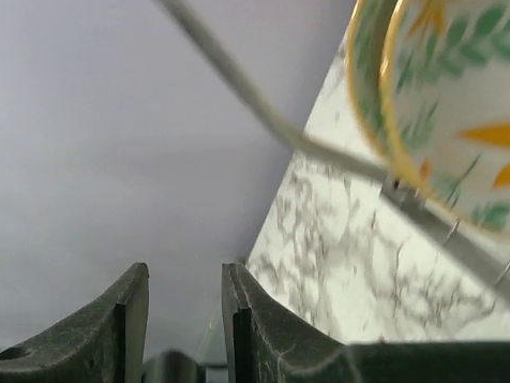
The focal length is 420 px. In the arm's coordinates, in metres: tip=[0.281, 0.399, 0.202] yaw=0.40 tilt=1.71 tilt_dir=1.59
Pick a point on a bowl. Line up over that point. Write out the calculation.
Bowl: at (465, 48)
Spot straight below the gripper: right of the image
Error right in the image ≈ 0.103 m, ignoring height (the point only appears left of the landing spot because of the viewpoint)
Error up in the image ≈ 0.049 m
Image right, in the arm's axes = (cos(yaw), sin(yaw)) = (cos(0.40), sin(0.40)) = (0.921, 0.389)
Image up, in the arm's axes = (-sin(yaw), cos(yaw)) = (-0.389, 0.921)
Move = error right · image right + error up · image up = 0.103 · (0.921, 0.389) + 0.049 · (-0.389, 0.921) = (0.076, 0.085) m
Target = tip + move = (0.281, 0.399) + (0.076, 0.085) = (0.357, 0.484) m
Length of the move = √(0.076² + 0.085²) = 0.114 m
Already lined up (within 0.02 m)? 0.114 ≥ 0.02, so no
